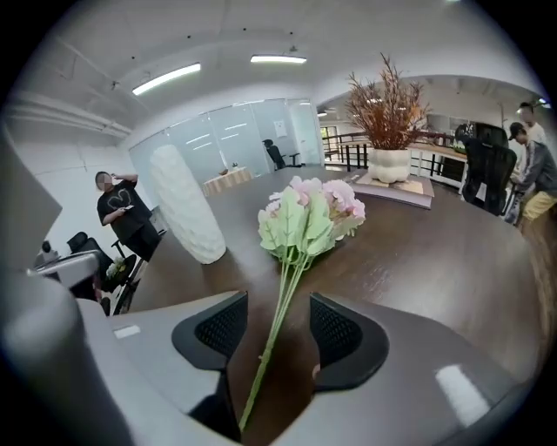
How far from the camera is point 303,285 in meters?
0.151

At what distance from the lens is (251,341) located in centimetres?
10.6

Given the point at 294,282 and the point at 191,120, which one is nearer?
the point at 294,282

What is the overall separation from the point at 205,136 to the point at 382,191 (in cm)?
371.0

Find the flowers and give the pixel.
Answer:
[309, 213]

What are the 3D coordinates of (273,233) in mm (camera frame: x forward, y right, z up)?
(177, -7, -9)

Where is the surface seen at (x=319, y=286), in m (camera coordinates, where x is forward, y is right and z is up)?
(0.144, 0.048, -0.071)

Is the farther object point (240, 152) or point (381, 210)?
point (240, 152)

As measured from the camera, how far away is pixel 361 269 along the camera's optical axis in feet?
0.473

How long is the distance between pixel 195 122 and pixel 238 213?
3618 millimetres

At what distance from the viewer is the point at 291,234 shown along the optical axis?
0.481 ft

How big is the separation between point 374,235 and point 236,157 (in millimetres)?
3635

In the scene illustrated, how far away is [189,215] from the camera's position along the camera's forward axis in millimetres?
167

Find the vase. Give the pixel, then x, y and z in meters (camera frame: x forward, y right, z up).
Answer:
(184, 205), at (0.161, -0.133, 0.030)

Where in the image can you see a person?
(126, 213)

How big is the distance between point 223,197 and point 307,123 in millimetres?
4394

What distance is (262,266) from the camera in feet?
0.635

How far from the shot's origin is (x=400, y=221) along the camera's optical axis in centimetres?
18.8

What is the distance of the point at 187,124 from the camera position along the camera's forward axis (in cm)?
226.1
